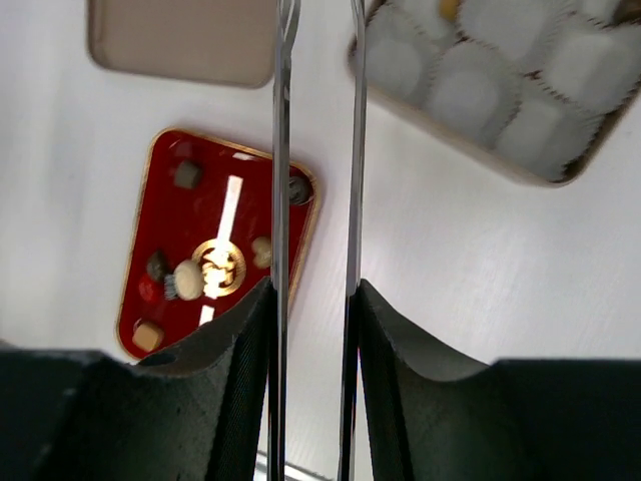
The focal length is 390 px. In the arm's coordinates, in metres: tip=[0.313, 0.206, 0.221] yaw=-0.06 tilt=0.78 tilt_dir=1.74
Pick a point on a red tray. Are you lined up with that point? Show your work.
Red tray: pixel (178, 219)
Going straight down, the gripper lands at: (368, 233)
Offset right in the picture: about -0.184 m
Offset up in the picture: about 0.009 m
Picture right, in the arm's axes = (cos(yaw), sin(yaw)) = (cos(-0.06), sin(-0.06)) = (0.998, -0.060)
Picture up, in the arm's axes = (-sin(yaw), cos(yaw)) = (0.060, 0.998)
Move = offset right * picture right + offset up * picture up = -0.184 * (0.998, -0.060) + 0.009 * (0.060, 0.998) = (-0.183, 0.020) m
Goal = tip + move = (0.313, 0.206) + (-0.183, 0.020) = (0.130, 0.226) m
Length of the move = sqrt((-0.183)^2 + 0.020^2) = 0.184 m
Lined up (within 0.02 m)? 0.184 >= 0.02, so no
